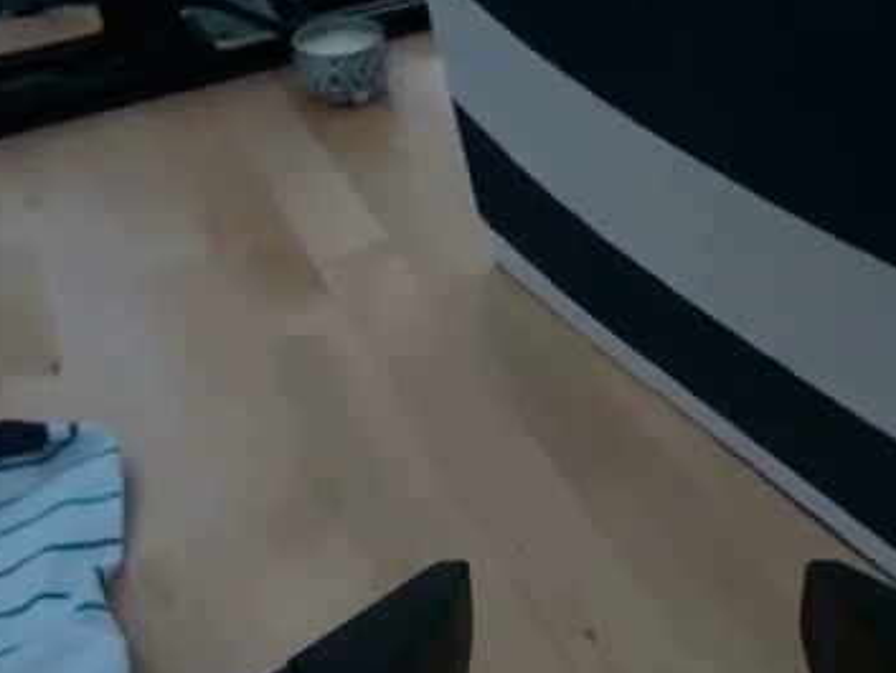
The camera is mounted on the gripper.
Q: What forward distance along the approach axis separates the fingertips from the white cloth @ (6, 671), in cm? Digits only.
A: 14.8
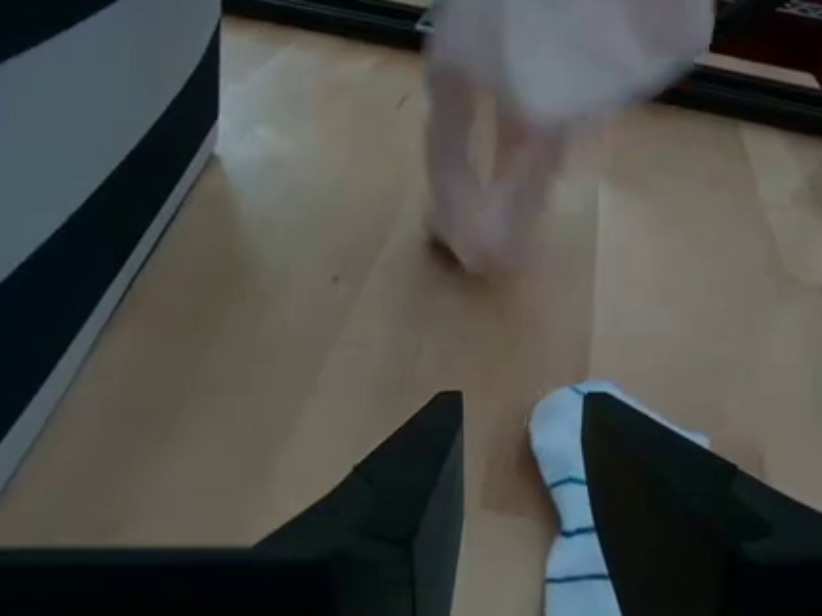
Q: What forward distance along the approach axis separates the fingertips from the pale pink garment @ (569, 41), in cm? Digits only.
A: 15.8
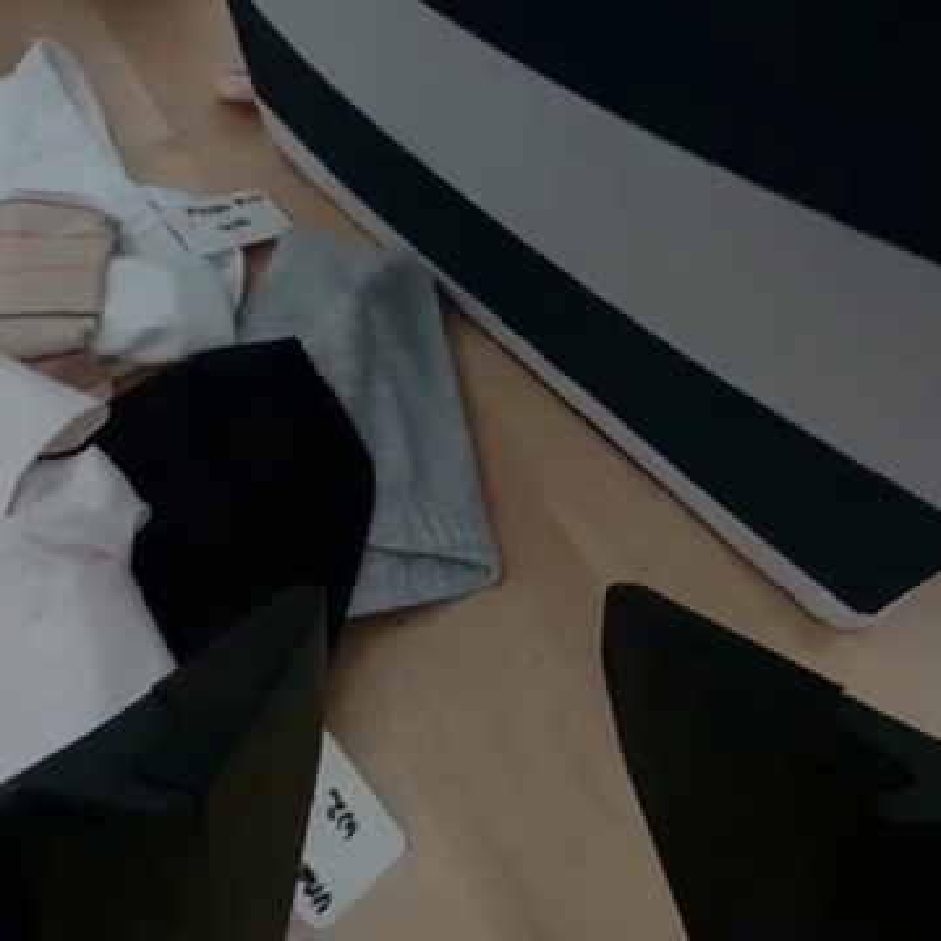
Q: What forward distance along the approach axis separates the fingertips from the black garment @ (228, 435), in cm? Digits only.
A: 16.3
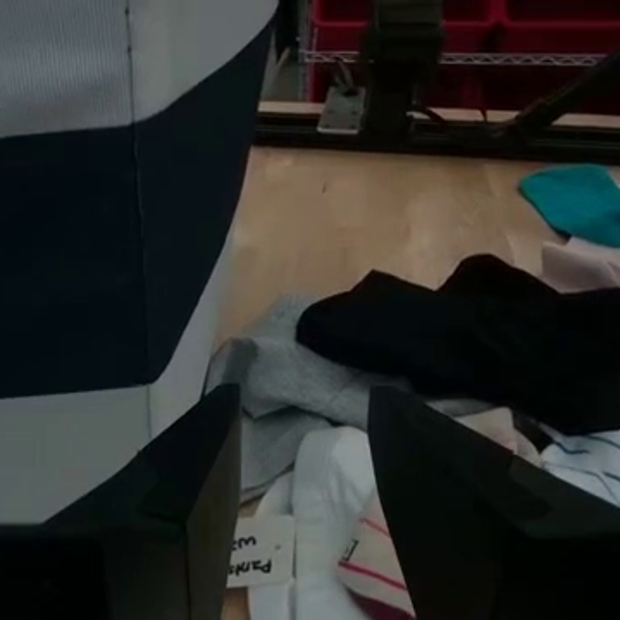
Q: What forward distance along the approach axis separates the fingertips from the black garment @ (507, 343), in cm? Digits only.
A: 20.5
